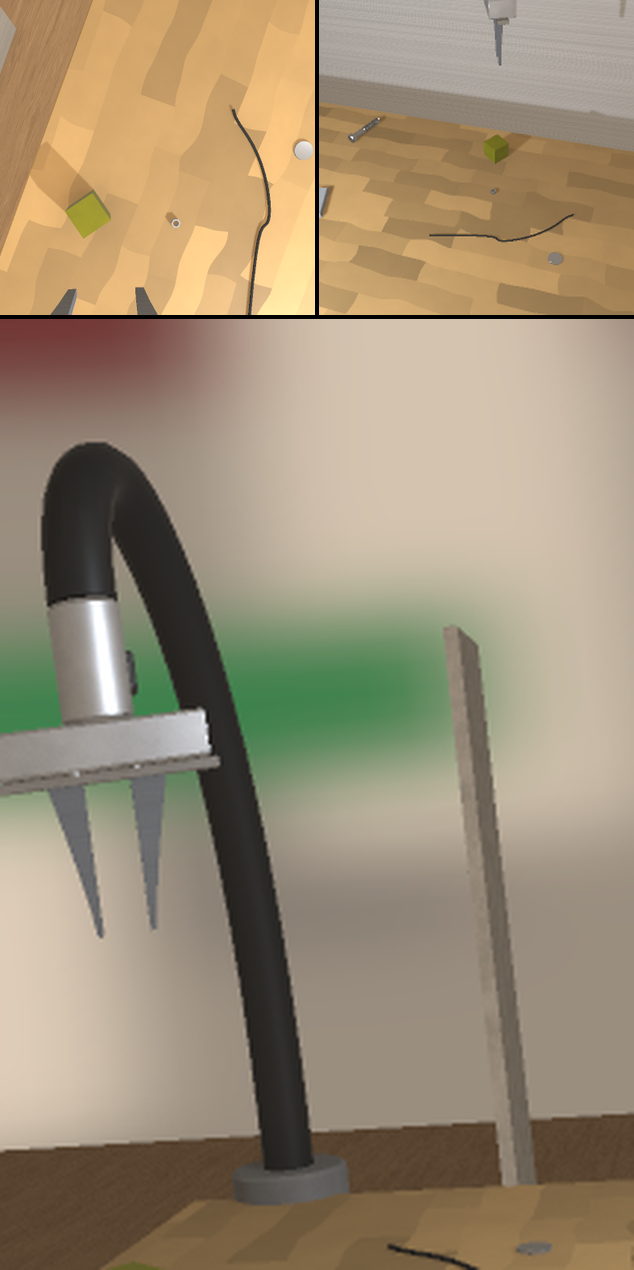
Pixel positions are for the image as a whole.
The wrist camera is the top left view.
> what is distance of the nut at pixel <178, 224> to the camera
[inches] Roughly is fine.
14
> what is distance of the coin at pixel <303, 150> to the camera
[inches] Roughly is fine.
15
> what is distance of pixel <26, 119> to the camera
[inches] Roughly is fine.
39
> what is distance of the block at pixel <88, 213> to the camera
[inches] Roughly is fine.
13
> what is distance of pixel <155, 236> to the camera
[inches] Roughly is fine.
14
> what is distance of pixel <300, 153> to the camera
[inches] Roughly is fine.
15
